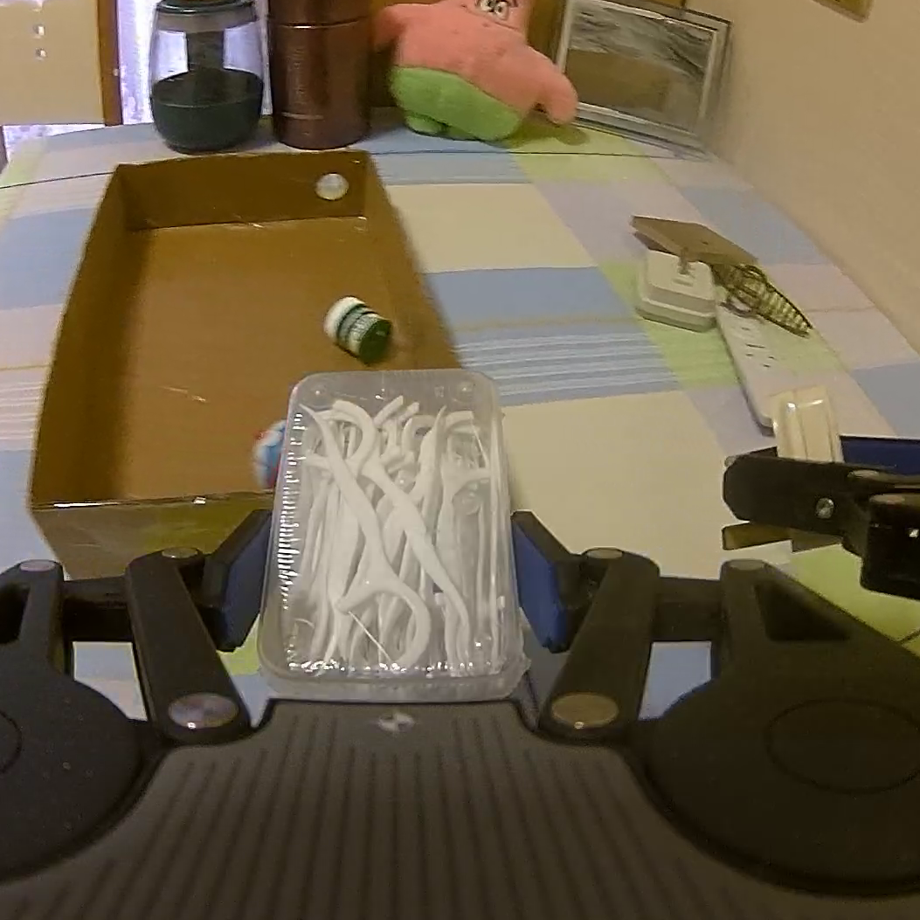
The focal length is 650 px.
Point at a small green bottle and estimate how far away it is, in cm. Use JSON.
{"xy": [361, 333], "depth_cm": 40.7}
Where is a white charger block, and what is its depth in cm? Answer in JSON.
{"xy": [672, 293], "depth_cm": 45.3}
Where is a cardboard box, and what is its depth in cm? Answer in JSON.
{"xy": [216, 266], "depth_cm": 48.8}
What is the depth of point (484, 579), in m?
0.130
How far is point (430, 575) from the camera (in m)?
0.131
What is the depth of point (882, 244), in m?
0.495
